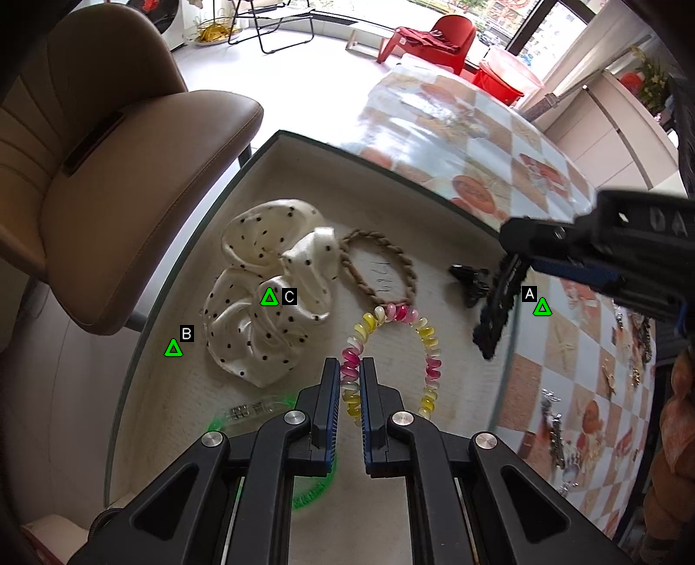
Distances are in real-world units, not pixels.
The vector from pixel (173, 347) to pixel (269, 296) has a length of 0.080 m.
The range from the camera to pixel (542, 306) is 0.215 m.
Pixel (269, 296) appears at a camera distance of 0.116 m.
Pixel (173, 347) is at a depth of 0.134 m.
